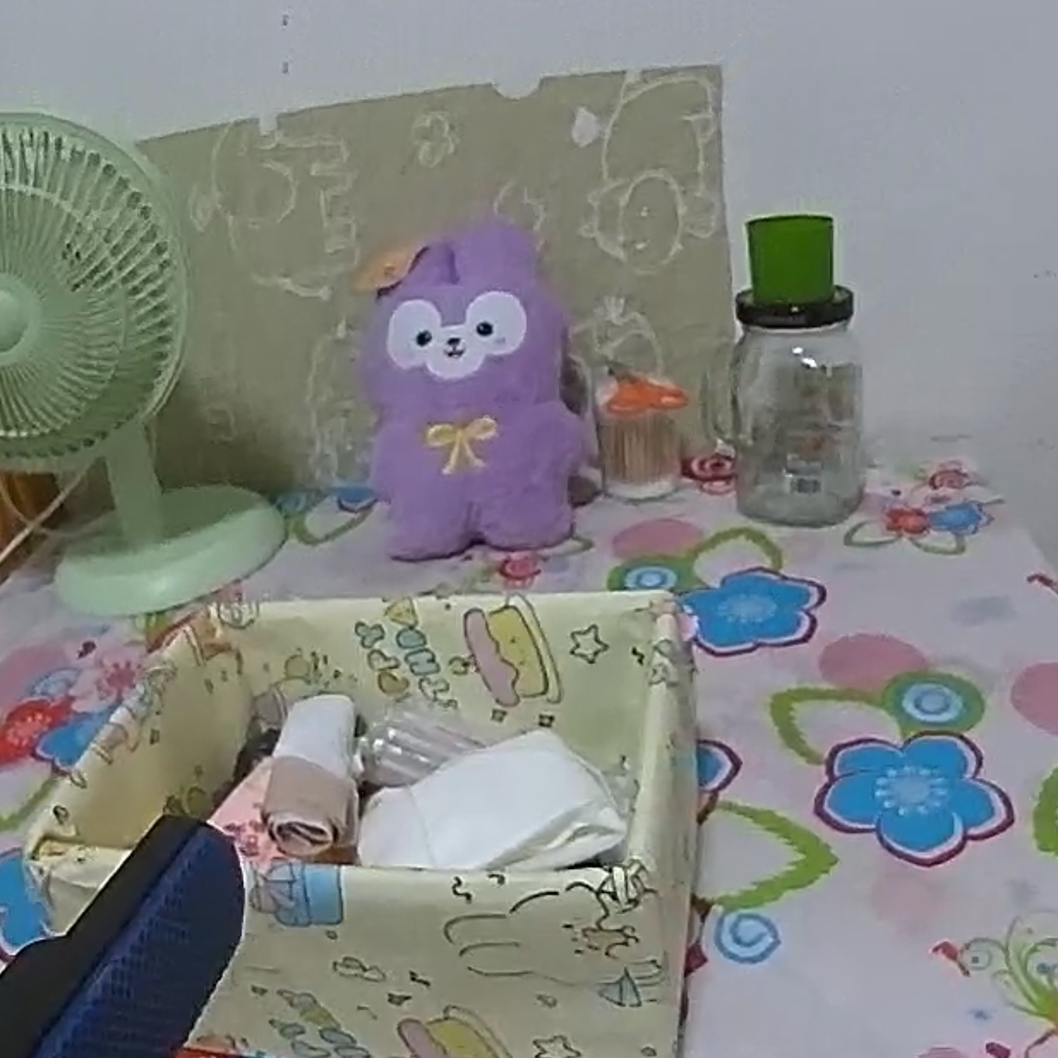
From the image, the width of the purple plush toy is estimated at 4.9 in.
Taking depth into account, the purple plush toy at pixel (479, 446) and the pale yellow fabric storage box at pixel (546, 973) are 16.1 in apart.
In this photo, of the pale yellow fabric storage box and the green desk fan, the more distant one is the green desk fan.
